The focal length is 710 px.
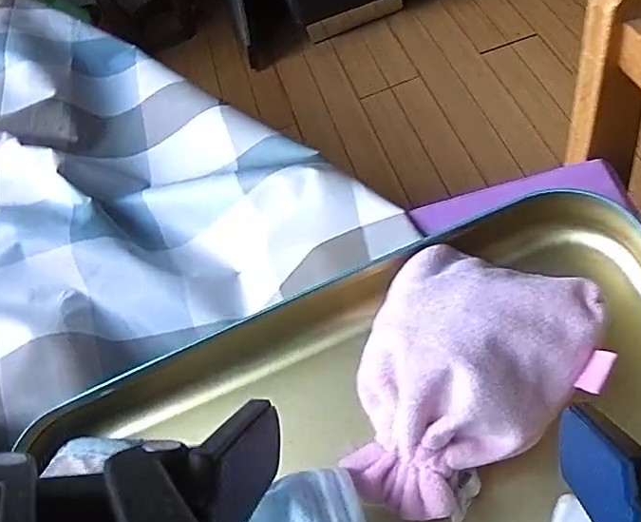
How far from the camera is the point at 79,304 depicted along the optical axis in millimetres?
392

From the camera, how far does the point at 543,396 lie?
239 mm

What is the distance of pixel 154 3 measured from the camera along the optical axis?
1.193 metres

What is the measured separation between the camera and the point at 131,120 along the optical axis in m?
0.531

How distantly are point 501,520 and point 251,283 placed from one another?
0.198m

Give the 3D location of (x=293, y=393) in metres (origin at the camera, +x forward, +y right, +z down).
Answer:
(0.304, -0.012, 0.057)

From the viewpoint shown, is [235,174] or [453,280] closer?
[453,280]

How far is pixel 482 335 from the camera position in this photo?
23.9 cm

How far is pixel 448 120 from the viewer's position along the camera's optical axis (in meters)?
0.916

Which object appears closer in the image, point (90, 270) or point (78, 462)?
point (78, 462)

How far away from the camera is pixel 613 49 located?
0.952 ft

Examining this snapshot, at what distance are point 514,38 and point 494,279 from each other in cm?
81.8

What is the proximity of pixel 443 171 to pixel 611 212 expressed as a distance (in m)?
0.608

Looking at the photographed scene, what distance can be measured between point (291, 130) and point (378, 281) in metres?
0.713

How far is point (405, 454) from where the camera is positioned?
247 millimetres

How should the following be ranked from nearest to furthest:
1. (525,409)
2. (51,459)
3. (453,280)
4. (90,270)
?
(525,409) < (453,280) < (51,459) < (90,270)

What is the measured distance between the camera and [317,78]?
1.033 metres

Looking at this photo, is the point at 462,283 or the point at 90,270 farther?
the point at 90,270

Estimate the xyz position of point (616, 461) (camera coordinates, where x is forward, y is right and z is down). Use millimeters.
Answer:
(97, 43, 30)

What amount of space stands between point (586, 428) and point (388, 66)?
37.44 inches

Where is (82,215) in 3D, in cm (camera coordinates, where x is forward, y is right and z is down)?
(41.2, -14.5, -2.6)

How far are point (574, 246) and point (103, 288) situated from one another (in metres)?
0.255

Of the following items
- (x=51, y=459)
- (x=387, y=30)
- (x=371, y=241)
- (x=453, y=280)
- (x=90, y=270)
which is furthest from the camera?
(x=387, y=30)
